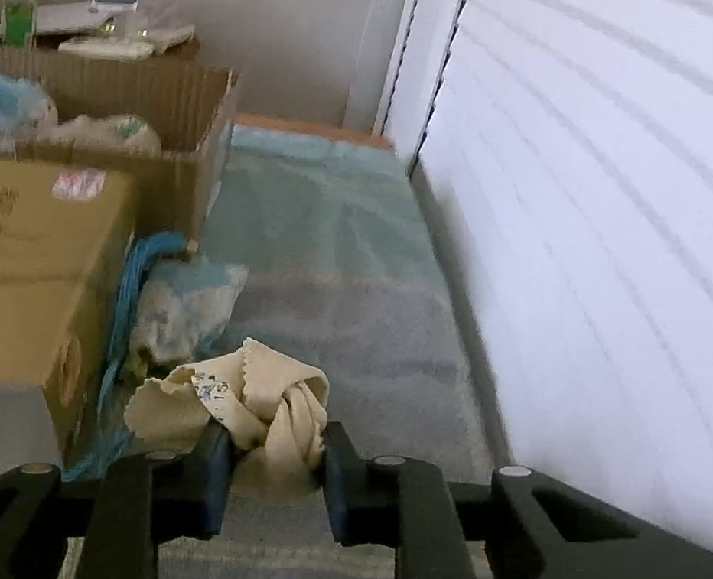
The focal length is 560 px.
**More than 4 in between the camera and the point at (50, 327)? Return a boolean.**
True

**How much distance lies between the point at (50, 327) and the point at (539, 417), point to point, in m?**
About 0.192 m.

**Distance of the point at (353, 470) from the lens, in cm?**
Its depth is about 10.0 cm.

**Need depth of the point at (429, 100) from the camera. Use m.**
That's 0.484 m.

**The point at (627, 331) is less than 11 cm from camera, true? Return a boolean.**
False

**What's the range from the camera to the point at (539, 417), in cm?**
I'd estimate 23.2 cm.

